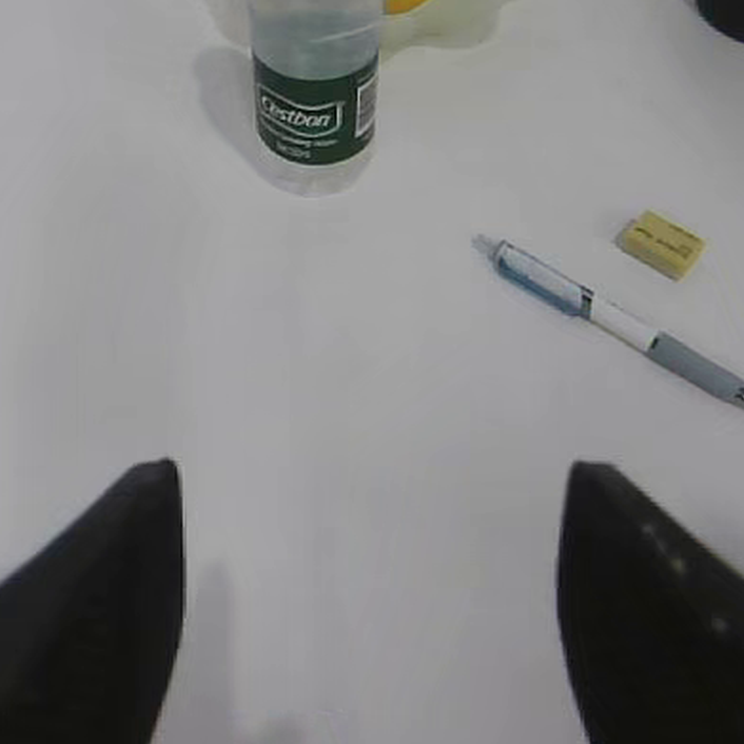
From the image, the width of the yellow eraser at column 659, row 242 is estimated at 34 mm.
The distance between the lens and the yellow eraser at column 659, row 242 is 446 mm.
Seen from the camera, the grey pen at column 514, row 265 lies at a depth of 442 mm.
